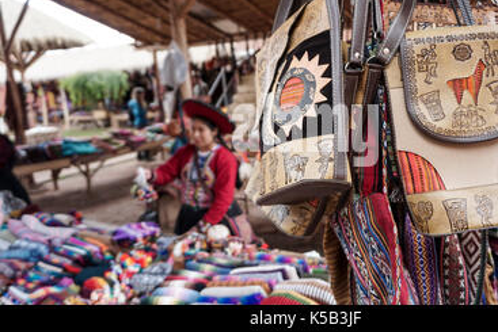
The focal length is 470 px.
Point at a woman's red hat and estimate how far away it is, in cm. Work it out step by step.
Pixel: (208, 114)
Endpoints: (182, 102), (234, 128)
Span in the image = √((234 − 182)² + (128 − 102)²) = 58 px
True span ≈ 32.8 cm
Depth = focal length × true span / span in the image = 470 × 32.8 / 58 = 265.8 cm
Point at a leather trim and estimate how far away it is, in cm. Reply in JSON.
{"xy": [338, 87], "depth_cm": 82.0}
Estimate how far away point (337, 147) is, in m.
0.799
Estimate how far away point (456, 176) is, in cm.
85.1
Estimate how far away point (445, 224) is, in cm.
83.6
